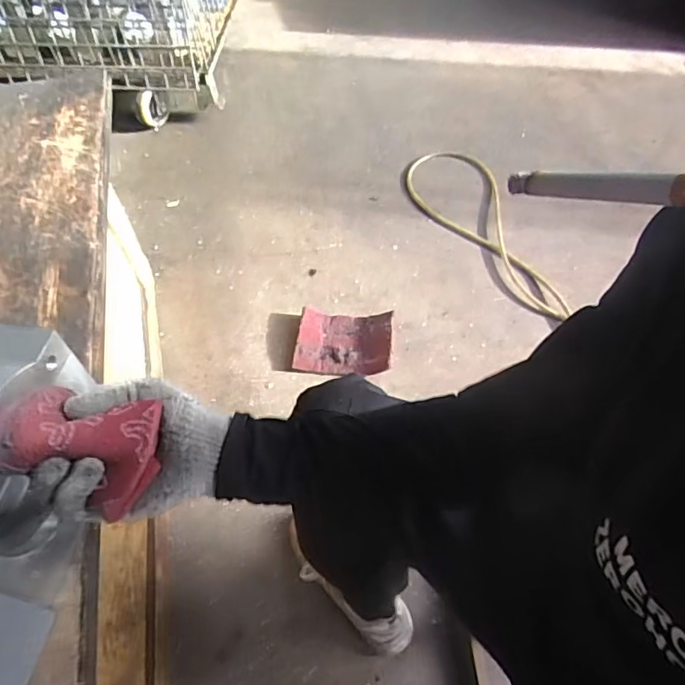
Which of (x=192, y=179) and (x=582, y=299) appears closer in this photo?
(x=582, y=299)

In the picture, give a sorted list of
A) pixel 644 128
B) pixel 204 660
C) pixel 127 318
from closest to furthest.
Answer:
pixel 204 660
pixel 127 318
pixel 644 128

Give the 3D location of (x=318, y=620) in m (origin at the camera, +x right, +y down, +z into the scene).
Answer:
(-0.039, 0.449, 0.871)

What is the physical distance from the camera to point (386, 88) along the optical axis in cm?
162.4

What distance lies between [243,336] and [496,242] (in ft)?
2.088

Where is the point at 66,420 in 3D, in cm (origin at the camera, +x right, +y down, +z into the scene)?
(-19.4, 5.5, 37.9)

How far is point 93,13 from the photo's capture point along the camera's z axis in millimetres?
1301

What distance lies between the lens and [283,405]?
1076 millimetres

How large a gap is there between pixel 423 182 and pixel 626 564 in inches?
49.50

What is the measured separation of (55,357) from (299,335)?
74.7cm

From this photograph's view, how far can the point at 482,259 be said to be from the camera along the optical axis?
4.136ft

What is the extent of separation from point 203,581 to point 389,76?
1508 mm

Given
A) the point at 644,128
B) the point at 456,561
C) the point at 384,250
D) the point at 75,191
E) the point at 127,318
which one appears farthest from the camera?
the point at 644,128

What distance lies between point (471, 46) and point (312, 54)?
51.9 cm

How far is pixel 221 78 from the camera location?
5.491 ft

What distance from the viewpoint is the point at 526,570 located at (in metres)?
0.495

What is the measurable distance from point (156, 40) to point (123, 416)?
4.249 feet

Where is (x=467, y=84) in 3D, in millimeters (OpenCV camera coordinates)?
(380, -781, 1632)

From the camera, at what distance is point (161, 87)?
138.2 centimetres

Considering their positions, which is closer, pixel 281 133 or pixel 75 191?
pixel 75 191

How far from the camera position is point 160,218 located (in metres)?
1.343

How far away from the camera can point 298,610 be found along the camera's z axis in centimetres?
87.7

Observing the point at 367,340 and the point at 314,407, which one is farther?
the point at 367,340
